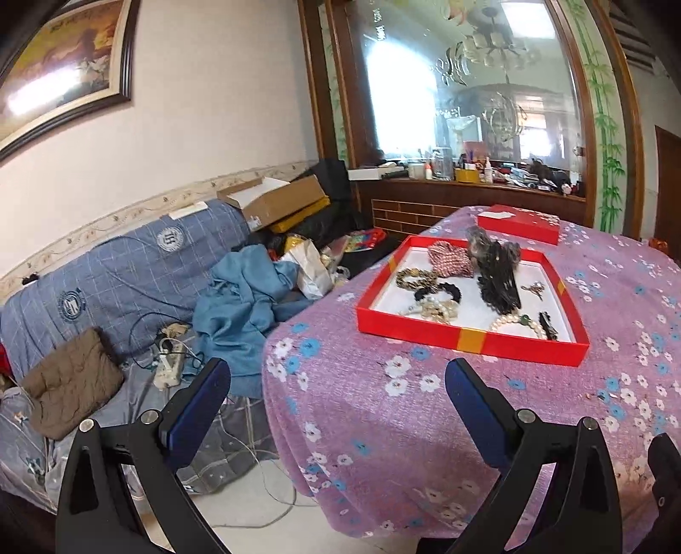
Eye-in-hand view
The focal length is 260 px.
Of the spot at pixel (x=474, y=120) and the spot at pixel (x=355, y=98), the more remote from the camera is the spot at pixel (x=355, y=98).
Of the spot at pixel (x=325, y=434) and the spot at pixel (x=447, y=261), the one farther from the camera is the spot at pixel (x=447, y=261).
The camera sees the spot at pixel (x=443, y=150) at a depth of 98.6 centimeters.
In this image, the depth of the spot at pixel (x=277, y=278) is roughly 90.5 centimeters.
